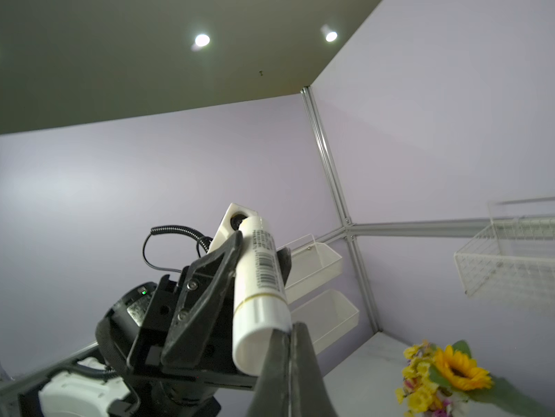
**Question:** Hand placement for shoving the sunflower bouquet toward the gripper: left or right side of it, from the camera's view?
**Answer:** right

**Question:** Pushing the sunflower bouquet from its right side in the image, would it travel toward the middle or the edge of the photo?
**Answer:** the middle

